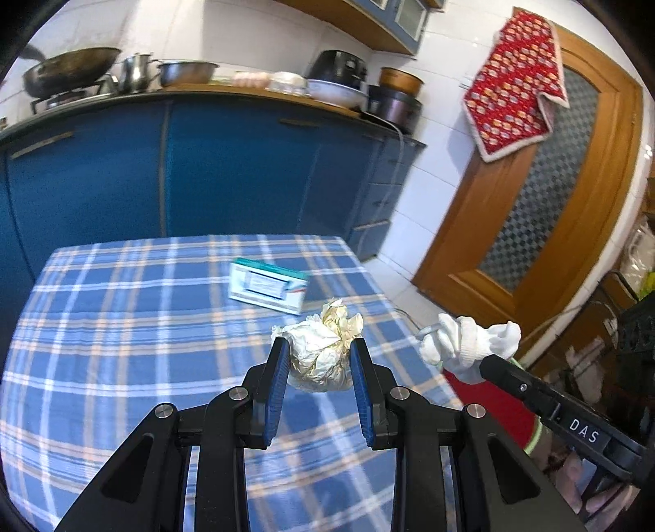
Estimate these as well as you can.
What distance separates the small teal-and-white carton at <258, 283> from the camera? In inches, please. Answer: 11.2in
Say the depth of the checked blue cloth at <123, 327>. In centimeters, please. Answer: 21.7cm
